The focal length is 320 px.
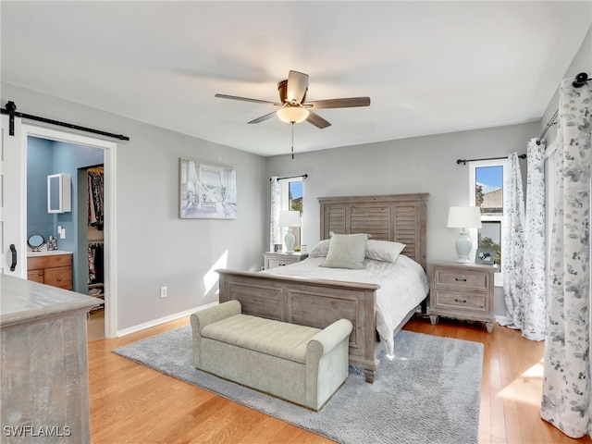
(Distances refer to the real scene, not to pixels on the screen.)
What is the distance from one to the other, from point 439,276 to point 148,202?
12.0 ft

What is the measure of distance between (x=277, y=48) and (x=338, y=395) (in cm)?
249

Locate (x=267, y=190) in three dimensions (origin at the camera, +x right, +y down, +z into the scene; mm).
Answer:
(-517, -585, 5938)

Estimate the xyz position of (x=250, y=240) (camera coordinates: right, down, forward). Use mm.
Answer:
(-788, 310, 5574)

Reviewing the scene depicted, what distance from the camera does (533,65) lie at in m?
2.49

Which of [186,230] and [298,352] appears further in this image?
[186,230]

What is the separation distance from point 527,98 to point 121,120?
426cm

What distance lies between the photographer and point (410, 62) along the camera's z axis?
2.42 metres

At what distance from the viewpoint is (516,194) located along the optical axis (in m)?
3.82

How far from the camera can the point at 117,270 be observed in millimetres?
3598

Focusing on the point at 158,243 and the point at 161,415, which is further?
the point at 158,243

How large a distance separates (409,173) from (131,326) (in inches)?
160

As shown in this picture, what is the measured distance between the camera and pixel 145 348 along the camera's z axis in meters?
3.25

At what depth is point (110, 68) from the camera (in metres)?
2.53

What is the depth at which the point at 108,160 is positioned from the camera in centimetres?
358

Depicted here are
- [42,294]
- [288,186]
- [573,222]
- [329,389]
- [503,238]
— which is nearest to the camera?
[42,294]

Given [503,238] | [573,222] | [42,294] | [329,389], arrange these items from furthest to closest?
[503,238] > [329,389] > [573,222] > [42,294]

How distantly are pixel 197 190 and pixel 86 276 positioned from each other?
6.60 ft

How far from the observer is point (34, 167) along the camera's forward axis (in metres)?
4.80

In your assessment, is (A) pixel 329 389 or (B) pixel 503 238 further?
(B) pixel 503 238

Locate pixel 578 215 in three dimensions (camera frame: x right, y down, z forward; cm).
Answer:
(168, -4, 193)

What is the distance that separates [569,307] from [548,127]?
2152 mm

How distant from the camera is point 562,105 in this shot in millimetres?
2051
